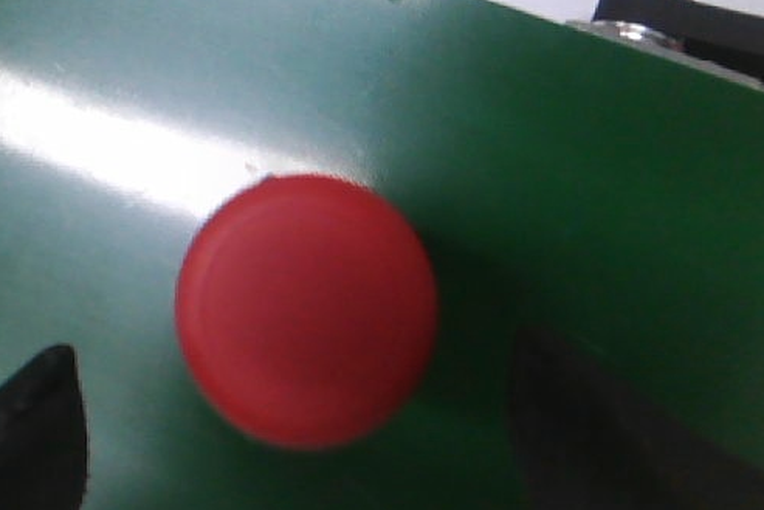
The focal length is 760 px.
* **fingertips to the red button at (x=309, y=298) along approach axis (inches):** 0.3
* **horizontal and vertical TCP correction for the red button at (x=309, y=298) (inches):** 0.0 right, 0.5 up
